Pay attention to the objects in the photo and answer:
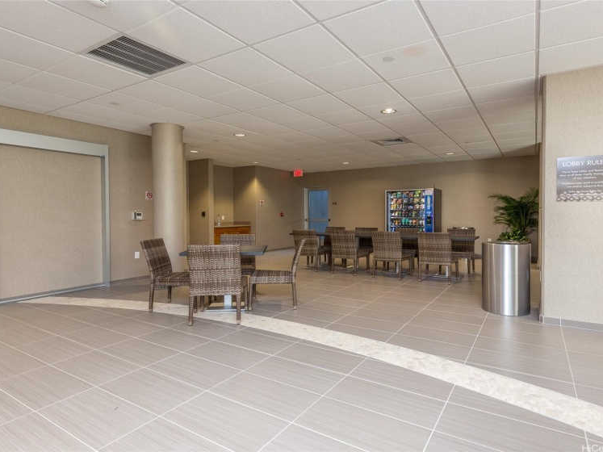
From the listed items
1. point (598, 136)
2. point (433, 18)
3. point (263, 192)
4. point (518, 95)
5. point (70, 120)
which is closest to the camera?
point (433, 18)

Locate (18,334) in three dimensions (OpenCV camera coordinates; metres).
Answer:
(-2.81, 1.08, 3.63)

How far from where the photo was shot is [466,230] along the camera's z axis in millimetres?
7093

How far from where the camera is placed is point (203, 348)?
10.4 ft

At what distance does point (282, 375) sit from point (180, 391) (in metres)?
0.70

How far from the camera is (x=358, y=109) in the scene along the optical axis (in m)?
5.20

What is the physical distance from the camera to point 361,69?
12.4 feet

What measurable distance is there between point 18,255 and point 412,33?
574 centimetres

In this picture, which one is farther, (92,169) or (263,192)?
(263,192)

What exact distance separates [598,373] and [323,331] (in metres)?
2.21

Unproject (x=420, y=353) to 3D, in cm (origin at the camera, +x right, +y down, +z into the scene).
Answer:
(100, 107, 299)

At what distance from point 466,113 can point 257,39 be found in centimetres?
362

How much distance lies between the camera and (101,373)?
270cm

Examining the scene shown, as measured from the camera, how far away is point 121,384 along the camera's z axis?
2.51m

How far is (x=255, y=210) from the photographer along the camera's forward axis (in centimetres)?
1093

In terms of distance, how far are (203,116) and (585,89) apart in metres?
4.84

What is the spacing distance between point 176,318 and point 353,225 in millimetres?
8484

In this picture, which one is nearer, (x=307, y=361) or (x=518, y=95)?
(x=307, y=361)

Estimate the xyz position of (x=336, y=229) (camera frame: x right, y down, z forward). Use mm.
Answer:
(712, 74, 7269)

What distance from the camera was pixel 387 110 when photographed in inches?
207

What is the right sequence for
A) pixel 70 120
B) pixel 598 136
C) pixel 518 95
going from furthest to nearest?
1. pixel 70 120
2. pixel 518 95
3. pixel 598 136

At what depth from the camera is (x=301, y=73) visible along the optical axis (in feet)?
12.7

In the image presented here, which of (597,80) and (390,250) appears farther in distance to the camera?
(390,250)
